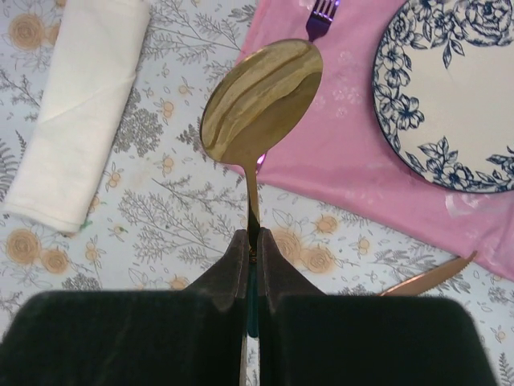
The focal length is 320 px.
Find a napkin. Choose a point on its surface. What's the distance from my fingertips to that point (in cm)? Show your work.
Where the fingertips would meet: pixel (254, 237), depth ~ 14.9 cm
Napkin: pixel (95, 58), depth ~ 32.5 cm
Forward = object depth - fingertip depth = 32.5 - 14.9 = 17.6 cm
Right of the fingertips ~ -16.7 cm
Down from the fingertips ~ -16.3 cm
Distance = sqrt(forward**2 + right**2 + down**2) = sqrt(17.6**2 + (-16.7)**2 + (-16.3)**2) = 29.2 cm
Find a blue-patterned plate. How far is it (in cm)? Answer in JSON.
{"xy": [443, 78], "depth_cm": 31.6}
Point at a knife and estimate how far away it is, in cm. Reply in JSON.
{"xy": [418, 285], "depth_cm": 33.1}
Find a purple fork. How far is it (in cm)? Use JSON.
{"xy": [320, 20], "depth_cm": 32.4}
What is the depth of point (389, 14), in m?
0.316
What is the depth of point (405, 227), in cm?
31.7
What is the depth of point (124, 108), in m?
0.335
